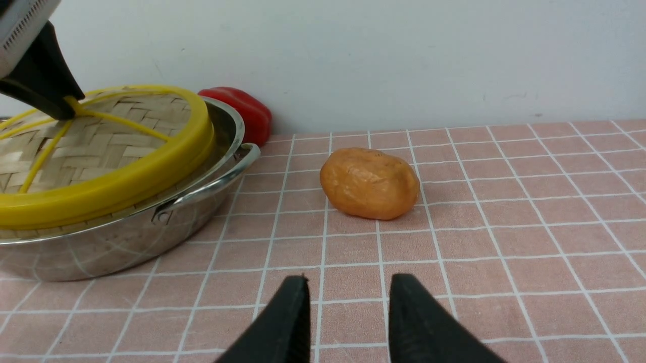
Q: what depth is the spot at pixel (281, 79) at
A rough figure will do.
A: 55 centimetres
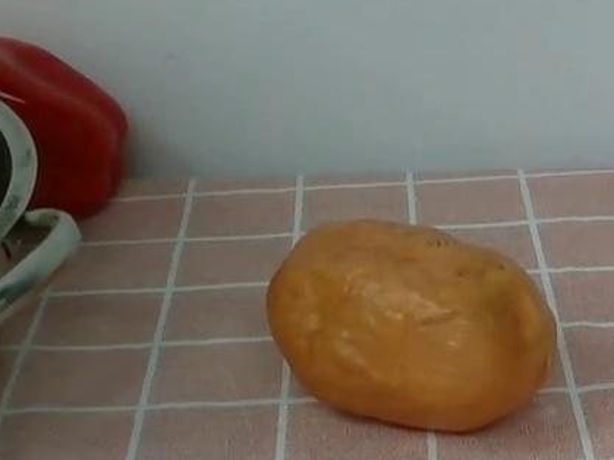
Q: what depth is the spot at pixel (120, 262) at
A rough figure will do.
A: 53 centimetres
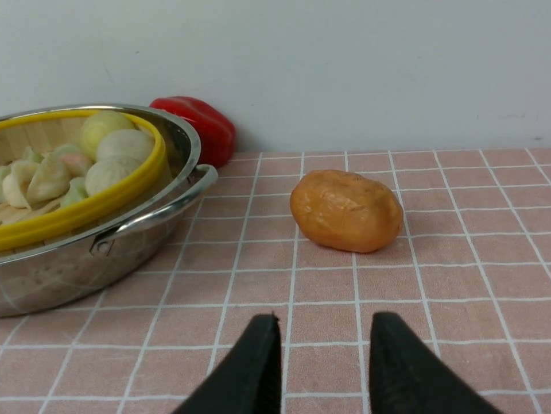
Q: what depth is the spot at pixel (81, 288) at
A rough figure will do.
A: 37 centimetres
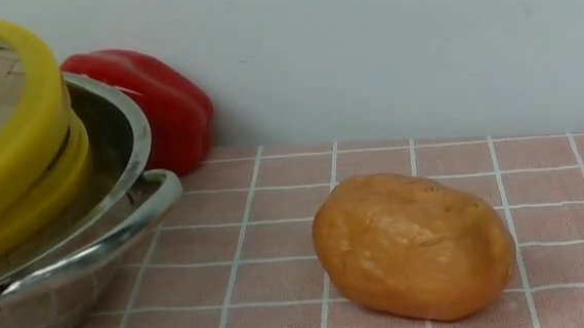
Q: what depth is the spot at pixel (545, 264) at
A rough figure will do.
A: 44 centimetres
